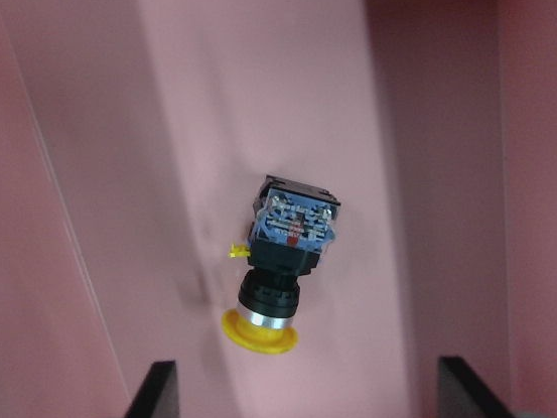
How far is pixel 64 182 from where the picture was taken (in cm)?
22.0

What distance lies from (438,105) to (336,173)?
58mm

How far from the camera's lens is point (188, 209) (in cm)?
23.0

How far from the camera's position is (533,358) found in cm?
25.1

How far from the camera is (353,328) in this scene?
0.26 meters

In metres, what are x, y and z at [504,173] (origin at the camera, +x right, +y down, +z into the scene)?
(0.114, -0.018, 0.239)

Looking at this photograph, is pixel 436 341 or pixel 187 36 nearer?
pixel 187 36

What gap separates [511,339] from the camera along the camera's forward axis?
0.878 feet

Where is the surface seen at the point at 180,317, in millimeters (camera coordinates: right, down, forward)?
(-52, 57, 246)

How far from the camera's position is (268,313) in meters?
0.21

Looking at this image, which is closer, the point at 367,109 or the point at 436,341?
the point at 367,109

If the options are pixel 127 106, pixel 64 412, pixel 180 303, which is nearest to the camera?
pixel 64 412

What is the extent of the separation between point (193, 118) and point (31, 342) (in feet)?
0.38

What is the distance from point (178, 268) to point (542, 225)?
17.6 centimetres

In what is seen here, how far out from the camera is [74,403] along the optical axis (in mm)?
201

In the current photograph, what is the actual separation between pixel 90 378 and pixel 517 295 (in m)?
0.22

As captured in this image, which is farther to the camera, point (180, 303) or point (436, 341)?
point (436, 341)

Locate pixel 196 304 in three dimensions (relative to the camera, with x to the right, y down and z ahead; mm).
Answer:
(-43, 50, 245)

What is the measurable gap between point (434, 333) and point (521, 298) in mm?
49

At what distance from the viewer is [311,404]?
0.27 metres

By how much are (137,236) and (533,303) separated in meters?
0.20

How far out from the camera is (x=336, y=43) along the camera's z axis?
0.21 meters

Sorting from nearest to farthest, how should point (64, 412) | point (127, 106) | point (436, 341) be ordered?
1. point (64, 412)
2. point (127, 106)
3. point (436, 341)
